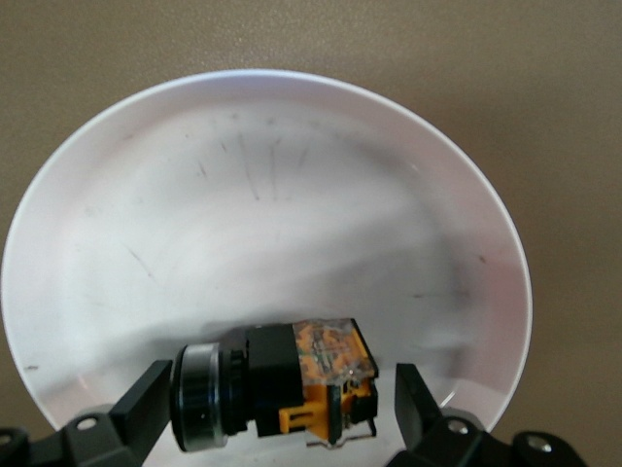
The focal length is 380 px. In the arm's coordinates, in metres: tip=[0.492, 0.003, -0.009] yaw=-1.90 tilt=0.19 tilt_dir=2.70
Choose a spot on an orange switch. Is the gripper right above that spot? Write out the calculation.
Orange switch: pixel (276, 390)
Where the gripper would land: (288, 372)
Gap right in the image ~ 0.000 m
Gap up in the image ~ 0.023 m (as if seen from straight overhead; perspective puts the point's pixel below the landing spot)
Image right, in the arm's axes = (cos(yaw), sin(yaw)) = (cos(-1.90), sin(-1.90)) = (-0.323, -0.946)
Image up, in the arm's axes = (-sin(yaw), cos(yaw)) = (0.946, -0.323)
Move = gap right * image right + gap up * image up = 0.000 * (-0.323, -0.946) + 0.023 * (0.946, -0.323) = (0.022, -0.007) m
New position = tip + move = (0.492, 0.003) + (0.022, -0.007) = (0.514, -0.004) m
Length of the move = sqrt(0.022**2 + (-0.007)**2) = 0.023 m
Lined up (within 0.02 m)? 0.023 >= 0.02, so no
